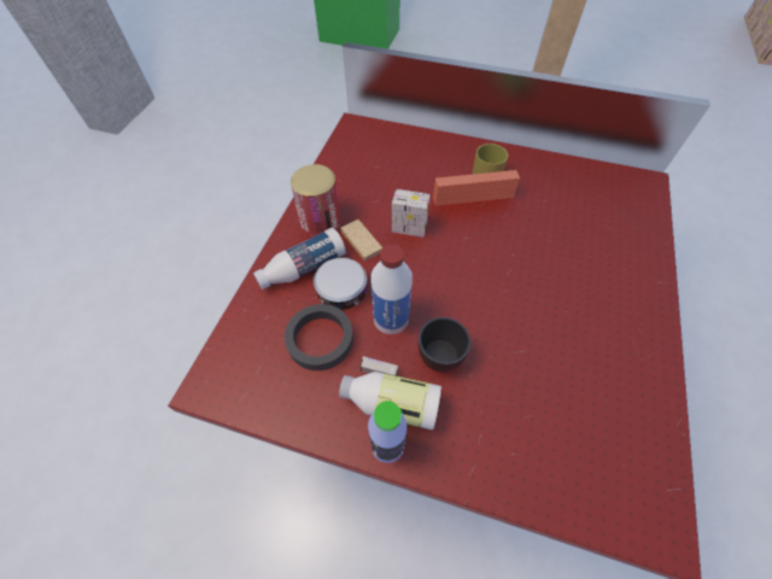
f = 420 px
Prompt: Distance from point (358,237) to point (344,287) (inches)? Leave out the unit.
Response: 5.0

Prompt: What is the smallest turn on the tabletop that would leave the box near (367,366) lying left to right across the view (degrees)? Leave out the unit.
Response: 16

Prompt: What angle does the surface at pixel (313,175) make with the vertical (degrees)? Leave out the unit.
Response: 90

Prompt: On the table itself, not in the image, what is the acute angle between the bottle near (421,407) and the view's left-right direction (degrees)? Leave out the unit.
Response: 13

